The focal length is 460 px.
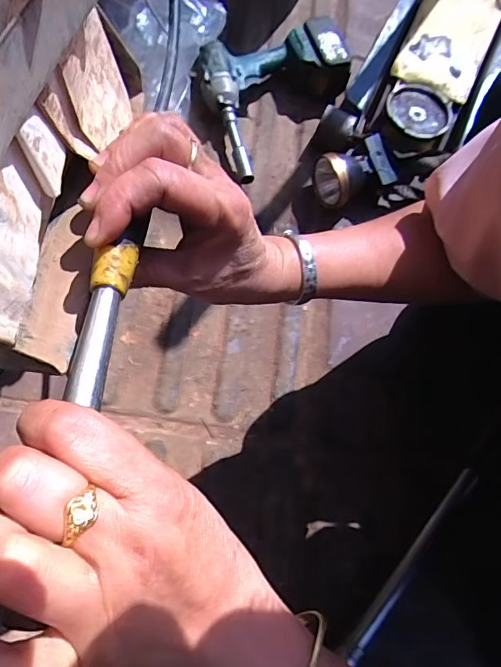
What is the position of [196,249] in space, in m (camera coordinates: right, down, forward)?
(-0.029, -0.046, 0.250)

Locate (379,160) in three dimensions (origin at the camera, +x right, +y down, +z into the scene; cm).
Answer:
(19.4, -26.0, 68.5)

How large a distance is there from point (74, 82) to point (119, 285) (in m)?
0.097

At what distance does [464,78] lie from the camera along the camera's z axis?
0.778m

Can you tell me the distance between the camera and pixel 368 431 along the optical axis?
0.595 metres

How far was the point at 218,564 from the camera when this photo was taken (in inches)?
7.11

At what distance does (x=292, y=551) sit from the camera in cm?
53.5

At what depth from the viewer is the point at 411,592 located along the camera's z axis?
52.7 cm

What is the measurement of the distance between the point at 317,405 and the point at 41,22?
0.513 metres

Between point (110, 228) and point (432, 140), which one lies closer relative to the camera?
point (110, 228)

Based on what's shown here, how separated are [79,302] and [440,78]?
2.615 feet

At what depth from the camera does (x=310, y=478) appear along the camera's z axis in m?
0.566

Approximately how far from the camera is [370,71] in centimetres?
77.0

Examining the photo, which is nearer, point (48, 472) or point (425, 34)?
point (48, 472)

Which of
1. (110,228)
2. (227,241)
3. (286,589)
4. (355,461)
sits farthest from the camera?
(355,461)

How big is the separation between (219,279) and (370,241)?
0.141 m

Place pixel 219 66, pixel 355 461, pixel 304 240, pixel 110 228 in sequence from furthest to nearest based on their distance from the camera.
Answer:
pixel 219 66
pixel 355 461
pixel 304 240
pixel 110 228

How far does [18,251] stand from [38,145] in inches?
1.82

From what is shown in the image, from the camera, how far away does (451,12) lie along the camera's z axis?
806 mm

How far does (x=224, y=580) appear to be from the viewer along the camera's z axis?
0.182m

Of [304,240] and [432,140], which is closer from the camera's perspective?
[304,240]

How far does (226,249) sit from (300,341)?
1.280 feet

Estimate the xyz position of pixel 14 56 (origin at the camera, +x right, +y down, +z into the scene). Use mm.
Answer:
(-82, -96, 158)
